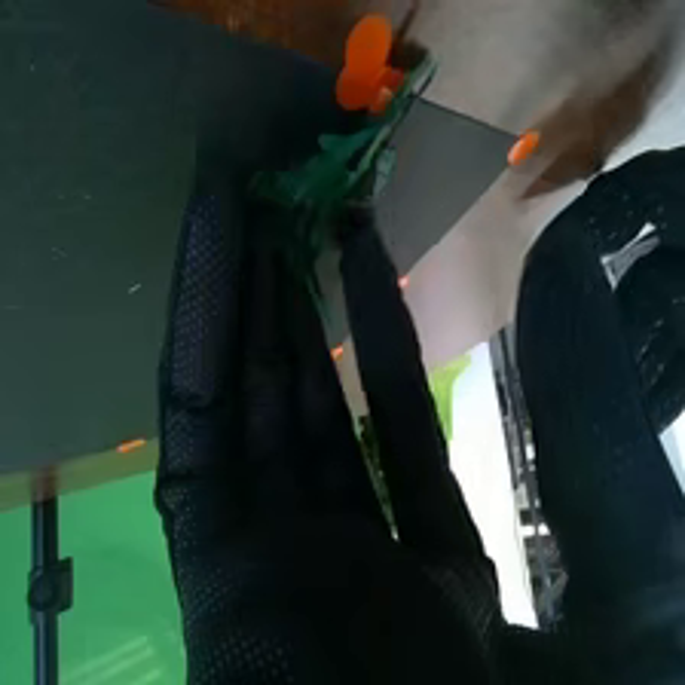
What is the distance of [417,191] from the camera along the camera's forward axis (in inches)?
6.51

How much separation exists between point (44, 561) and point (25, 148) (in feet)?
1.313

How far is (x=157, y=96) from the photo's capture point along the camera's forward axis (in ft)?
0.309

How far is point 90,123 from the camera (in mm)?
94

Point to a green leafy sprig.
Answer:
(322,181)

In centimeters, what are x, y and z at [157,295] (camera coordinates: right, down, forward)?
(-8.8, -1.2, 16.1)

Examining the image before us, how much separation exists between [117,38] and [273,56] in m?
0.037

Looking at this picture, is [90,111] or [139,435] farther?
[139,435]

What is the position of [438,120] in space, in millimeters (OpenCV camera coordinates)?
(37, -49, 136)

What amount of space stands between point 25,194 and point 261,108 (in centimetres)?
7.3

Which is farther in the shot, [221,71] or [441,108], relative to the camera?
[441,108]

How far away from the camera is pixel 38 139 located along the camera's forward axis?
0.306 ft

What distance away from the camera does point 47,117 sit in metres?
0.090

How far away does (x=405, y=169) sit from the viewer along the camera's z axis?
15.0 cm

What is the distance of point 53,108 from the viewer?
89 mm

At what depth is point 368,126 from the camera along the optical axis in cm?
12.1

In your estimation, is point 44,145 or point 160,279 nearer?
point 44,145
